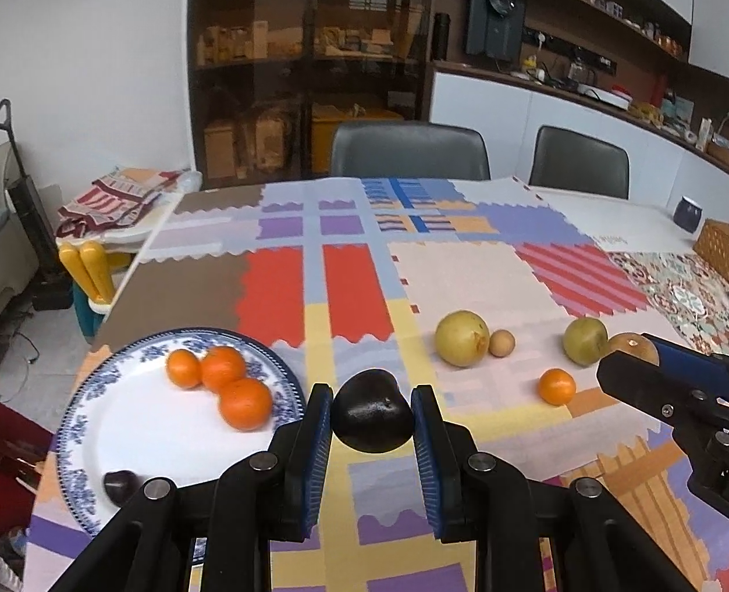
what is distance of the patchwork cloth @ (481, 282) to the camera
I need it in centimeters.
41.8 cm
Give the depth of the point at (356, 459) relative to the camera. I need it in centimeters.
23.6 cm
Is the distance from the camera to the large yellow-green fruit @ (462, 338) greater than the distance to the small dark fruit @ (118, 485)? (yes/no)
yes
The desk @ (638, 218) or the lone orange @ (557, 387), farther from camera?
the desk
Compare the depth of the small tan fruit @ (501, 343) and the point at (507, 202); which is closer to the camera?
the small tan fruit @ (501, 343)
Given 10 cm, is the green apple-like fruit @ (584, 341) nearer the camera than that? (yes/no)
no
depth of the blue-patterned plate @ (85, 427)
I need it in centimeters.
21.2 cm
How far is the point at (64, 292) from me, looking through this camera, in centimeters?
132.0 cm
